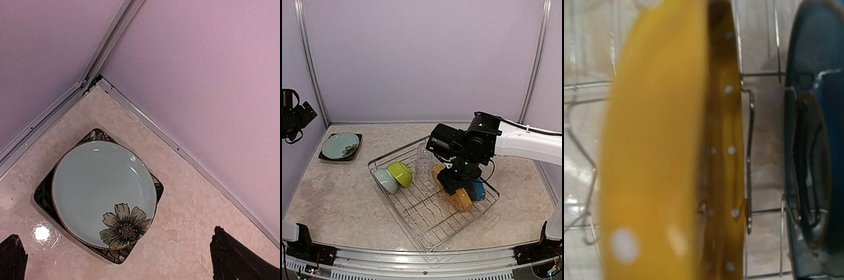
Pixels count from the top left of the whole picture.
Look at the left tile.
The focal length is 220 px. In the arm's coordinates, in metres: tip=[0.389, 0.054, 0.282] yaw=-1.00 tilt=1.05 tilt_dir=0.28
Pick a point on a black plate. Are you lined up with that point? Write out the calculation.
Black plate: pixel (44, 197)
Where the gripper would land, going straight down: (39, 249)
Error right in the image ≈ -0.002 m
Error up in the image ≈ 0.082 m
Image right, in the arm's axes = (cos(yaw), sin(yaw)) = (cos(-1.00), sin(-1.00)) = (0.540, -0.841)
Image up, in the arm's axes = (-sin(yaw), cos(yaw)) = (0.841, 0.540)
Move = error right × image right + error up × image up = -0.002 × (0.540, -0.841) + 0.082 × (0.841, 0.540) = (0.068, 0.046) m
Goal = tip + move = (0.389, 0.054) + (0.068, 0.046) = (0.457, 0.100) m
Length of the move = √(0.068² + 0.046²) = 0.082 m
Lined up (within 0.02 m)? 0.082 ≥ 0.02, so no
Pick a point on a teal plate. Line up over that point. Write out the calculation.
Teal plate: pixel (101, 187)
Where the gripper would land, going straight down: (39, 249)
Error right in the image ≈ 0.098 m
Error up in the image ≈ 0.114 m
Image right, in the arm's axes = (cos(yaw), sin(yaw)) = (cos(-1.00), sin(-1.00)) = (0.540, -0.841)
Image up, in the arm's axes = (-sin(yaw), cos(yaw)) = (0.841, 0.540)
Move = error right × image right + error up × image up = 0.098 × (0.540, -0.841) + 0.114 × (0.841, 0.540) = (0.149, -0.021) m
Goal = tip + move = (0.389, 0.054) + (0.149, -0.021) = (0.538, 0.033) m
Length of the move = √(0.149² + (-0.021)²) = 0.150 m
Already lined up (within 0.02 m)? 0.150 ≥ 0.02, so no
